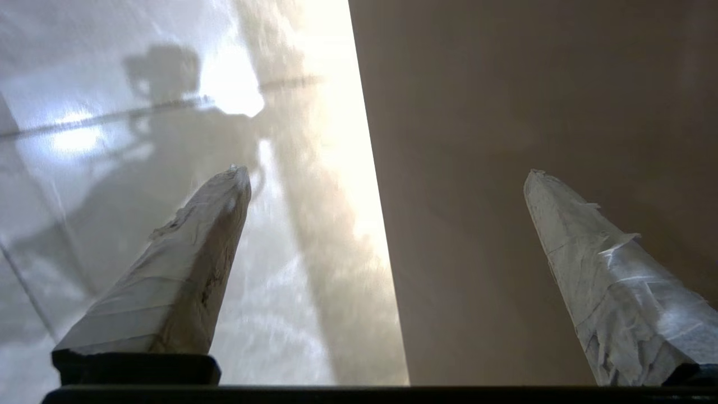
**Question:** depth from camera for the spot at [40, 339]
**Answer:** Close to 473 mm.

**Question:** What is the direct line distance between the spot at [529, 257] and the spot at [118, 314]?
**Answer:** It comes to 180 mm.

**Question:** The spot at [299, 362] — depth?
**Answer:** The depth is 628 mm.

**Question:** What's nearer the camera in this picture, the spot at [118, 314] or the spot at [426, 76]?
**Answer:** Closer: the spot at [118, 314]

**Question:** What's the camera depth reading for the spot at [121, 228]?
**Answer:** Its depth is about 473 mm.

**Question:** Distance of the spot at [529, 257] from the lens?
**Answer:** About 187 mm.

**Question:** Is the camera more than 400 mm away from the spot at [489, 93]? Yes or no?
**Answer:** no

